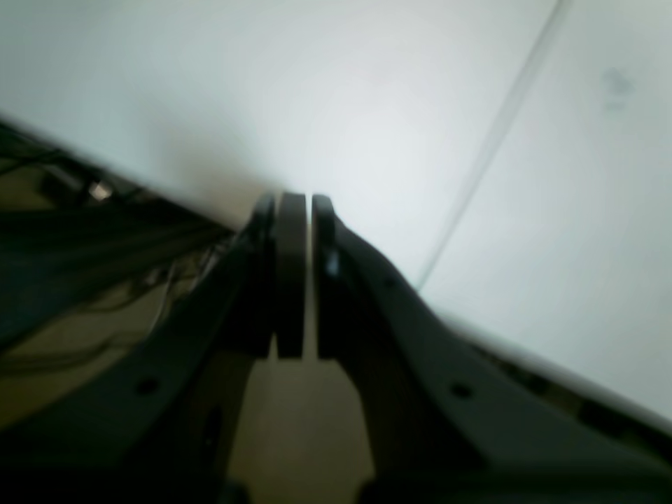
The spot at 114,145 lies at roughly 6.3 in from the camera.
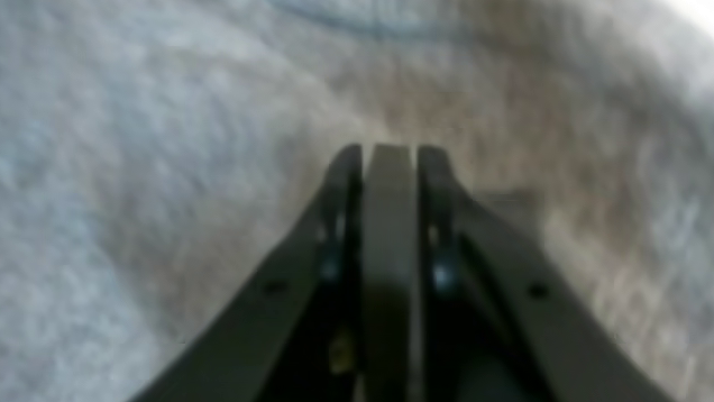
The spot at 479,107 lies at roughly 5.3 in from the camera.
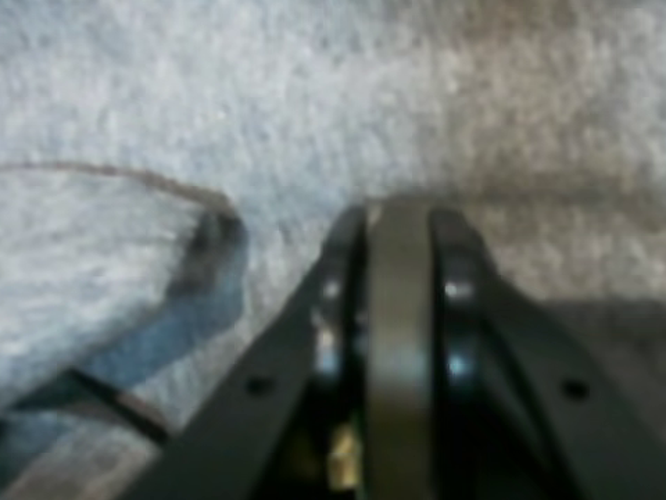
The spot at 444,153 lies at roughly 4.6 in from the camera.
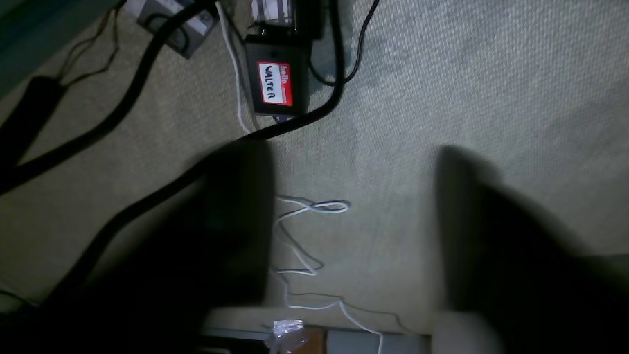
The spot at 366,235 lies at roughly 41.8 in from the camera.
